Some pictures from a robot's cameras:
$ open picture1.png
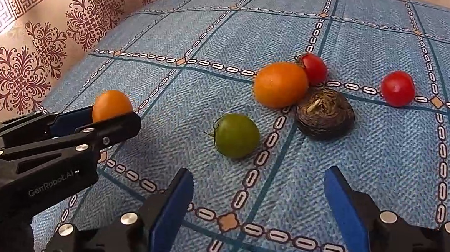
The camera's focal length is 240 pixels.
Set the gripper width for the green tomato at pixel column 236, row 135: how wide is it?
1.2 inches
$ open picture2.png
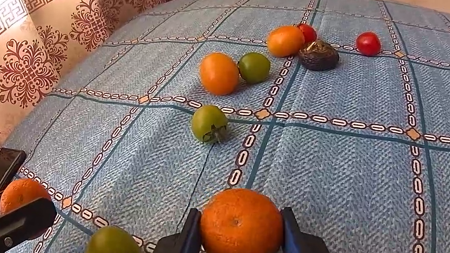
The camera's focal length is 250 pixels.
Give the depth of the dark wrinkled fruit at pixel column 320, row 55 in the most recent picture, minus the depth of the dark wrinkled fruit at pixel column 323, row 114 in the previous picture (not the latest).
3.1 inches
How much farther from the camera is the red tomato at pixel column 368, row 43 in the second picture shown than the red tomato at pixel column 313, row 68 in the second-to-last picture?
2.2 inches
